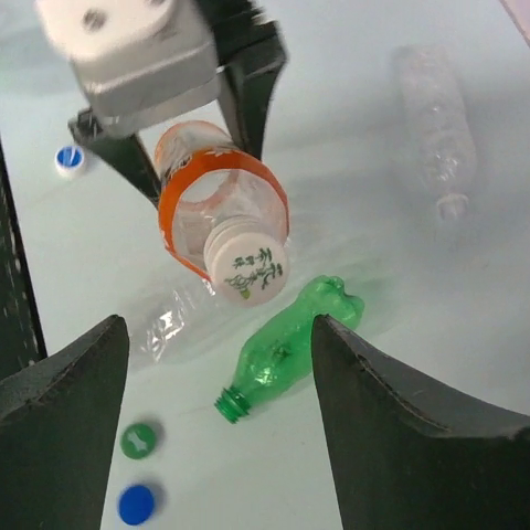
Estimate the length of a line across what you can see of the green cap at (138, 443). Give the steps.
Physical size ≈ 2.9 cm
Endpoints: (138, 423), (138, 458)
Size in pixels = 458 − 423 = 35 px
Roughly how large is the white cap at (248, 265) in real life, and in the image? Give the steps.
Physical size ≈ 3.3 cm
Endpoints: (212, 231), (277, 293)
Size in pixels = √((277 − 212)² + (293 − 231)²) = 90 px
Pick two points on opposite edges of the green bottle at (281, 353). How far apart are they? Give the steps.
Physical size ≈ 15.2 cm
Endpoints: (220, 412), (345, 293)
Size in pixels = √((345 − 220)² + (412 − 293)²) = 173 px
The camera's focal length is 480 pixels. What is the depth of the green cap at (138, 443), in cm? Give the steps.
Distance from the camera = focal length × physical size ÷ size in pixels = 480 × 2.9 ÷ 35 = 39.8 cm
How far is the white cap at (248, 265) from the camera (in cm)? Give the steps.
Distance from the camera = focal length × physical size ÷ size in pixels = 480 × 3.3 ÷ 90 = 17.6 cm
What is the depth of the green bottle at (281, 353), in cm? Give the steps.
Distance from the camera = focal length × physical size ÷ size in pixels = 480 × 15.2 ÷ 173 = 42.2 cm
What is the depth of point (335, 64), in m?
0.591
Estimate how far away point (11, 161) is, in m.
0.484
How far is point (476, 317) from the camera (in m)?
0.503
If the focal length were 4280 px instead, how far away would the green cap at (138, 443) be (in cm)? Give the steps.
Distance from the camera = focal length × physical size ÷ size in pixels = 4280 × 2.9 ÷ 35 = 354.6 cm
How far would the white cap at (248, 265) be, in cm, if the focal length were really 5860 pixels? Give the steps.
Distance from the camera = focal length × physical size ÷ size in pixels = 5860 × 3.3 ÷ 90 = 214.9 cm
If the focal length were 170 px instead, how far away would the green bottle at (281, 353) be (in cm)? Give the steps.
Distance from the camera = focal length × physical size ÷ size in pixels = 170 × 15.2 ÷ 173 = 14.9 cm
